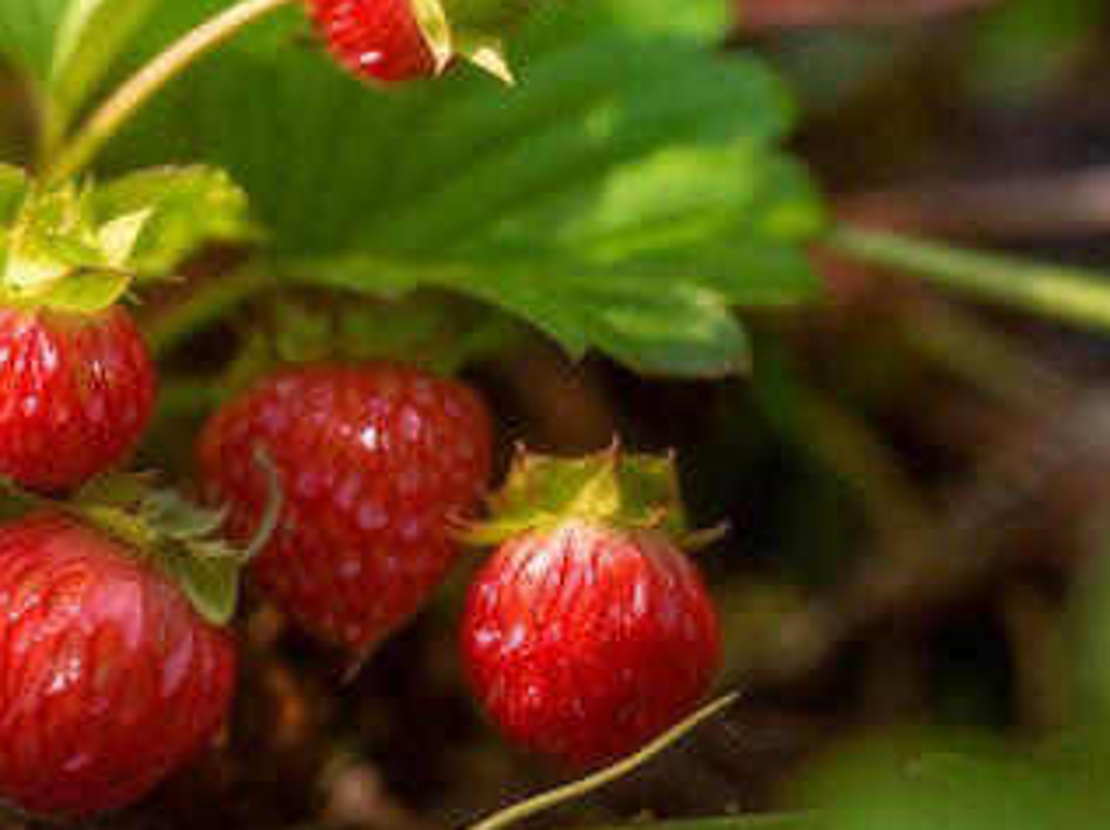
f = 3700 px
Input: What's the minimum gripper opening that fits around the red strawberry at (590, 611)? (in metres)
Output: Approx. 0.013 m.
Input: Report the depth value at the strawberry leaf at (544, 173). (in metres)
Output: Approx. 0.224 m.
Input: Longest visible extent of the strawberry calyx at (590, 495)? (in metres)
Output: Approx. 0.014 m.
